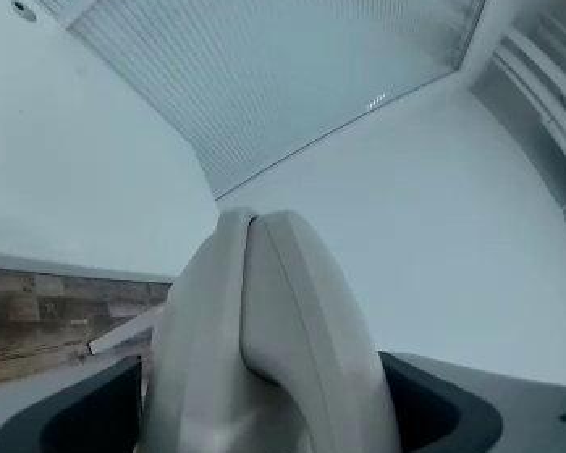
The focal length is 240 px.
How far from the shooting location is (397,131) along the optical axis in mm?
1380

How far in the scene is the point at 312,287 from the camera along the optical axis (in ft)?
0.297

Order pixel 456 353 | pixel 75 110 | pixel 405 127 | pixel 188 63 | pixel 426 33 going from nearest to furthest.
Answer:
1. pixel 75 110
2. pixel 188 63
3. pixel 426 33
4. pixel 456 353
5. pixel 405 127

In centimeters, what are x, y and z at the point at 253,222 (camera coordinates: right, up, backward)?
(-1.4, 0.2, -11.4)

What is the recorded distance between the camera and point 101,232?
267 mm

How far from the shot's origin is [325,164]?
4.513 feet

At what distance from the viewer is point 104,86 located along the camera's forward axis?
456 mm

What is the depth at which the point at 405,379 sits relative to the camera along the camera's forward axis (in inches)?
3.04

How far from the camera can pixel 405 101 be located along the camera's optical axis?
1.393m

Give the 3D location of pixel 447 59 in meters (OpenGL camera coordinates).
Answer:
(1.016, 1.033, -1.201)

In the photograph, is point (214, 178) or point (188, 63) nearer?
point (188, 63)

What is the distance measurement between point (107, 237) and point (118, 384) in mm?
268

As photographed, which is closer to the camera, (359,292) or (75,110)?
(75,110)

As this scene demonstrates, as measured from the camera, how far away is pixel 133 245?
0.319 metres

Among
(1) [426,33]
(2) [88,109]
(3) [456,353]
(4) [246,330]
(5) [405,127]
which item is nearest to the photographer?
(4) [246,330]

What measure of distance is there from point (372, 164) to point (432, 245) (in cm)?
56.6

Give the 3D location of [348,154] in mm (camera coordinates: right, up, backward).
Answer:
(381, 418, -1377)

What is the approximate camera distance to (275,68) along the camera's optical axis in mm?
848

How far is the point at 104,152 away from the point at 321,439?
0.478 m

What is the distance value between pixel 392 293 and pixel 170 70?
1397mm

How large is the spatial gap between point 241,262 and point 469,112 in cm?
197.1

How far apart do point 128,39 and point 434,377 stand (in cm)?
85.6
